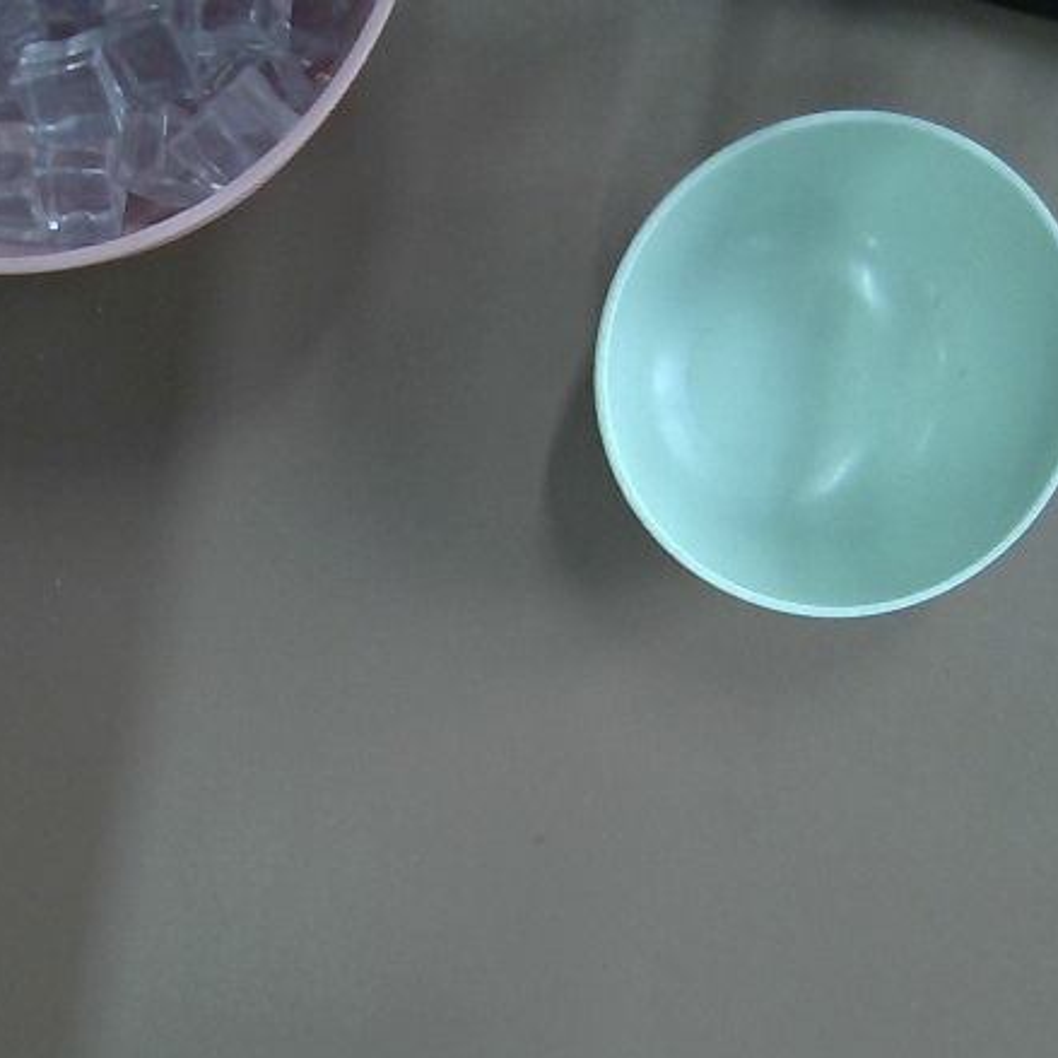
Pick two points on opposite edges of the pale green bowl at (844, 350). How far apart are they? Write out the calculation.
Actual span ≈ 13.8 cm
Opposite edges: (843, 112), (843, 615)
Span in the image = 615 - 112 = 503 px
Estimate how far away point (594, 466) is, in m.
0.36
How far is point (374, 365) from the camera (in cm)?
35.3
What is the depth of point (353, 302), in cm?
35.1
